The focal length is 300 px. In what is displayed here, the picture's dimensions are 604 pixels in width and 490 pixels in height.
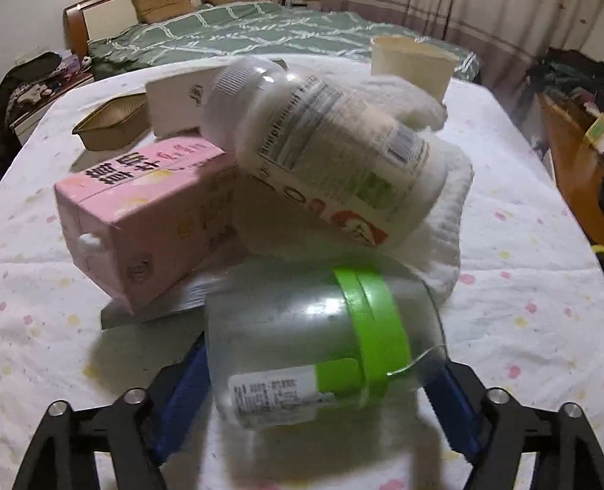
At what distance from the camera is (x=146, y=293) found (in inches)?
3.58

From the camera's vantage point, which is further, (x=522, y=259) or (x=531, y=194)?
(x=531, y=194)

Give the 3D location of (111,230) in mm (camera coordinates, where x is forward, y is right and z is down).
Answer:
(72, -55, -5)

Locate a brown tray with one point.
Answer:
[109, 125]

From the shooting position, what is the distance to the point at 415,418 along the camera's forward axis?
0.324ft

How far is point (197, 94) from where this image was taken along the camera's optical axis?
0.377 feet

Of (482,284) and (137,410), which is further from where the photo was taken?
(482,284)

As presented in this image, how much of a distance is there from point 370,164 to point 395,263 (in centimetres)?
3.5

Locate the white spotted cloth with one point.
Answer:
(27, 328)

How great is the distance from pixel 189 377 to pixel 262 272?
0.04 meters

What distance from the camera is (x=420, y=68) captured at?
0.15 meters

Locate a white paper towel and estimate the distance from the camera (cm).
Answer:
(444, 214), 10.9 cm

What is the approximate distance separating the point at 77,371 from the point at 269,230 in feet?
0.38

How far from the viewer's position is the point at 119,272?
0.08 metres

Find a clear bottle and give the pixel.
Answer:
[324, 147]

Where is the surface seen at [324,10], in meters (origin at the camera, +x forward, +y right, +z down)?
(2.381, 0.211, -2.495)

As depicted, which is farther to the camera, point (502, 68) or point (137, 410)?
point (502, 68)

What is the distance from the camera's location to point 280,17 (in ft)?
5.20

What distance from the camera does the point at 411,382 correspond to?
0.08 metres

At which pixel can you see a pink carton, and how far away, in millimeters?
[142, 224], 81 millimeters

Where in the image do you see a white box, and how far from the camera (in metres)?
(176, 104), 0.114 metres

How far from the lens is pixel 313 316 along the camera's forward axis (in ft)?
0.26

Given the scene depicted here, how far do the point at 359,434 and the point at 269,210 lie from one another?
93mm
